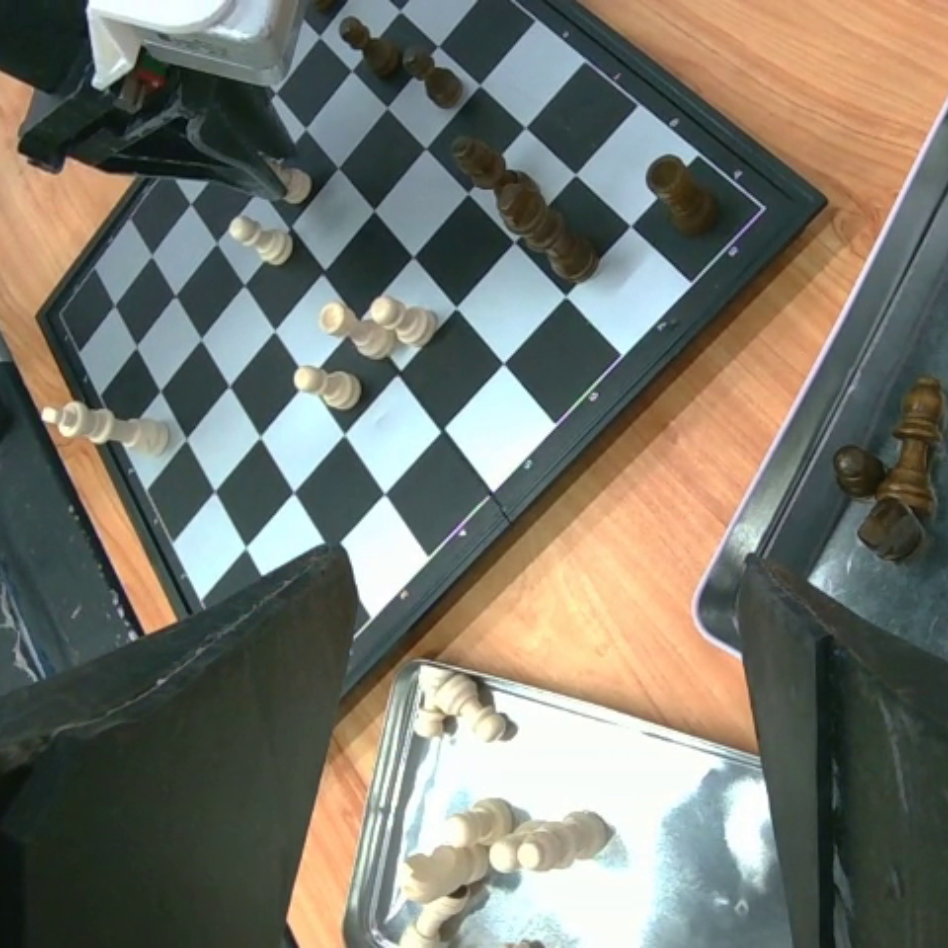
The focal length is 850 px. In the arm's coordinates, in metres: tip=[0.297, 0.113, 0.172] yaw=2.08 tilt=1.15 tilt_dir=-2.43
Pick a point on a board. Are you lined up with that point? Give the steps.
Board: pixel (401, 478)
Spot straight below the gripper: (714, 608)
Error right in the image: about -0.136 m
Error up in the image: about 0.058 m
Image right, in the arm's axes = (cos(yaw), sin(yaw)) = (cos(2.08), sin(2.08)) = (-0.487, 0.873)
Image up, in the arm's axes = (-sin(yaw), cos(yaw)) = (-0.873, -0.487)
Move = error right * image right + error up * image up = -0.136 * (-0.487, 0.873) + 0.058 * (-0.873, -0.487) = (0.016, -0.147) m
Target = tip + move = (0.297, 0.113) + (0.016, -0.147) = (0.313, -0.034) m
Distance to move = sqrt(0.016^2 + (-0.147)^2) = 0.148 m
Lined up (within 0.02 m)? 0.148 >= 0.02, so no
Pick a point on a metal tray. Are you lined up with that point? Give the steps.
Metal tray: pixel (680, 887)
Spot straight below the gripper: (714, 608)
Error right in the image: about -0.029 m
Error up in the image: about -0.089 m
Image right, in the arm's axes = (cos(yaw), sin(yaw)) = (cos(2.08), sin(2.08)) = (-0.487, 0.873)
Image up, in the arm's axes = (-sin(yaw), cos(yaw)) = (-0.873, -0.487)
Move = error right * image right + error up * image up = -0.029 * (-0.487, 0.873) + (-0.089) * (-0.873, -0.487) = (0.092, 0.018) m
Target = tip + move = (0.297, 0.113) + (0.092, 0.018) = (0.389, 0.131) m
Distance to move = sqrt(0.092^2 + 0.018^2) = 0.094 m
Lined up (within 0.02 m)? 0.094 >= 0.02, so no
